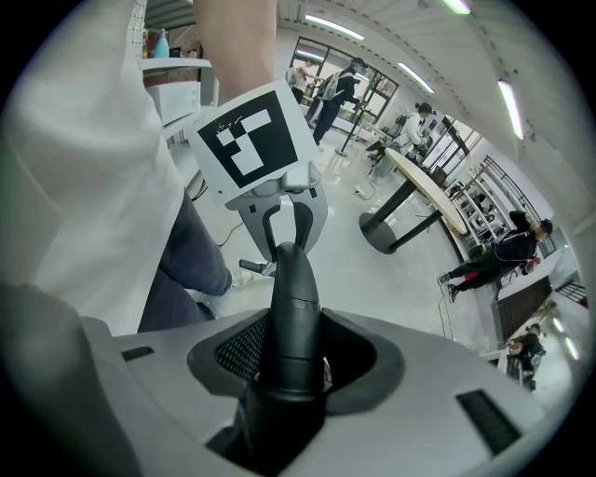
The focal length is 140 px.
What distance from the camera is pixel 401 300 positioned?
3.583ft

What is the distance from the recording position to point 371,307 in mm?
976

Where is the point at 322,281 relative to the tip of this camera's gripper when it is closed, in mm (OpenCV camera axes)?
(198, 241, 886)

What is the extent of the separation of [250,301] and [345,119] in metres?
5.824

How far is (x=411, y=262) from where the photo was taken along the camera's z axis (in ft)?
4.654

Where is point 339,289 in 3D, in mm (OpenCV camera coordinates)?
(320, 356, 994)

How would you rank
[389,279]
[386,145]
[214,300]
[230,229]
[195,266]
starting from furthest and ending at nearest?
[386,145], [389,279], [230,229], [214,300], [195,266]

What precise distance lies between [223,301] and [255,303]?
190 mm

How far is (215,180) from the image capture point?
100mm

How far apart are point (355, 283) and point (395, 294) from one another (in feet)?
1.552

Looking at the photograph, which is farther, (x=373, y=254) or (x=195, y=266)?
(x=373, y=254)

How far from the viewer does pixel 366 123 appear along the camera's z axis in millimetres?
2402

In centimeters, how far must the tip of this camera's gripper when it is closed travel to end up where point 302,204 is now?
11.3

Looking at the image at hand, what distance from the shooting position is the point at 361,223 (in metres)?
1.474

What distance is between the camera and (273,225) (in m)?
1.145

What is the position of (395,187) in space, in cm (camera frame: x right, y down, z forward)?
(208.9, -113.2, 252.0)

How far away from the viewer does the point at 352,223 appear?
1.434m

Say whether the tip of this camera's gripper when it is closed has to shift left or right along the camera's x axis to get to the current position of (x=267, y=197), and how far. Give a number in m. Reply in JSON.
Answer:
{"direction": "left", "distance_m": 0.024}

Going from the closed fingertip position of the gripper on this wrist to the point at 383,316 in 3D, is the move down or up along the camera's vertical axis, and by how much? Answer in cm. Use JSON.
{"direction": "down", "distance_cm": 55.6}

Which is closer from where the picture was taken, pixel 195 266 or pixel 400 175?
pixel 195 266

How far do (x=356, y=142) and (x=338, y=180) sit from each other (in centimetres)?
316.3

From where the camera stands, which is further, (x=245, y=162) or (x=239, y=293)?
(x=239, y=293)

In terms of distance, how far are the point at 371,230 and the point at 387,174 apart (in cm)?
145.7

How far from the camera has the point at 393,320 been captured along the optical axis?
96.6 cm

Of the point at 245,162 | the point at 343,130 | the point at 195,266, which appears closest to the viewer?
the point at 245,162

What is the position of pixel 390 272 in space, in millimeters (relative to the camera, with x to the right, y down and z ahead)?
(934, 308, 1231)

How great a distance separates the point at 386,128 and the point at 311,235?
4.419 m
